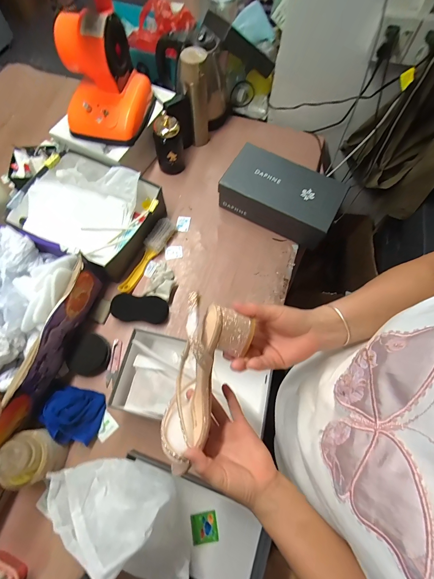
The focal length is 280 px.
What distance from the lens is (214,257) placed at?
726mm

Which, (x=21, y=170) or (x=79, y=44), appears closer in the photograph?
(x=79, y=44)

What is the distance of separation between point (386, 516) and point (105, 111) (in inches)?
33.96

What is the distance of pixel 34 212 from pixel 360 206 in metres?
1.096

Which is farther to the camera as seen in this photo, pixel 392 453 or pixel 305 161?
pixel 305 161

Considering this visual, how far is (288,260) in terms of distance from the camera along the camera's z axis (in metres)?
0.725

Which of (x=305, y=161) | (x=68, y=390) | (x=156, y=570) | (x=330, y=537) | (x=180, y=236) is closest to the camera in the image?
(x=330, y=537)

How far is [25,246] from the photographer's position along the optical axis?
54.2 centimetres

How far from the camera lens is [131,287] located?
0.691 meters

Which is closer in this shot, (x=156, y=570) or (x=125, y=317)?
(x=156, y=570)

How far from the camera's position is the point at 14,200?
67.8 centimetres

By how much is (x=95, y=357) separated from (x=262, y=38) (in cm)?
112.7

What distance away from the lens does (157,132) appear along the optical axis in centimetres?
70.8

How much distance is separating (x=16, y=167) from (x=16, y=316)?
1.649ft

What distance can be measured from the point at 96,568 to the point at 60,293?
0.418m

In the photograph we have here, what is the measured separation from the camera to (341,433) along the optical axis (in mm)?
283

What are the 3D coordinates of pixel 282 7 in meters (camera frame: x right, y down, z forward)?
(0.195, -0.839, 0.820)

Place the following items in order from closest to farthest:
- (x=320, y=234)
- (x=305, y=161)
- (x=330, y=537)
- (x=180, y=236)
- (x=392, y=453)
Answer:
1. (x=392, y=453)
2. (x=330, y=537)
3. (x=320, y=234)
4. (x=180, y=236)
5. (x=305, y=161)

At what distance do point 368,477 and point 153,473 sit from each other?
1.221 feet

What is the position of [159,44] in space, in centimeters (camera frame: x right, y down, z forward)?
(-15.6, -66.2, 74.7)

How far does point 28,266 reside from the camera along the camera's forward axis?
1.815ft

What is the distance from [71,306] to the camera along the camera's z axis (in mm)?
578

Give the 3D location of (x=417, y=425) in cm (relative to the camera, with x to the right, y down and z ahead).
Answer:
(16.1, 10.9, 22.1)
